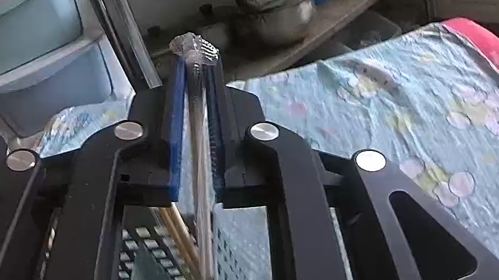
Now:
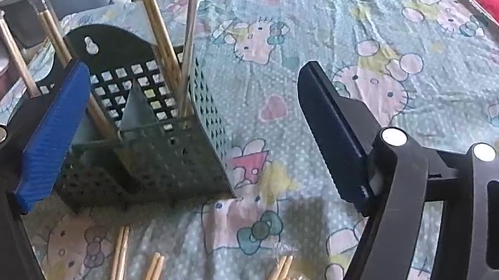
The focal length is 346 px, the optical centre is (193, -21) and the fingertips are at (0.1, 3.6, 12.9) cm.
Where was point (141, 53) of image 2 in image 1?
[146, 216]
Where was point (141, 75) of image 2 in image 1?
[148, 238]
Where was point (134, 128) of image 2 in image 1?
out of view
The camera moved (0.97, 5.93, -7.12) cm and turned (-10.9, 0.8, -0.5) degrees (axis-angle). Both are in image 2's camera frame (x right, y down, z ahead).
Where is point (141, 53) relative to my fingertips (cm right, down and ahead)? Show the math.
Match in image 1: (146, 216)
Lens distortion: too large to triangulate
Estimated depth ≈ 28.8 cm
Right of the camera ≈ -4.4 cm
Down from the camera ≈ 6.3 cm
Offset = (right, down, depth) − fingertips = (-4.4, 6.3, 28.8) − (0.1, 3.6, 12.9) = (-4.5, 2.7, 15.9) cm
If I closed now, would that point be between the fingertips? no
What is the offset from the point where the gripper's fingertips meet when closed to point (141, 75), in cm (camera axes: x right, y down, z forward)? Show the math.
Match in image 1: (148, 238)
Lens distortion: too large to triangulate
Estimated depth ≈ 29.4 cm
Right of the camera ≈ -4.6 cm
Down from the camera ≈ 8.5 cm
Offset = (right, down, depth) − fingertips = (-4.6, 8.5, 29.4) − (0.1, 3.6, 12.9) = (-4.7, 4.9, 16.5) cm
If I closed now, would that point be between the fingertips? no
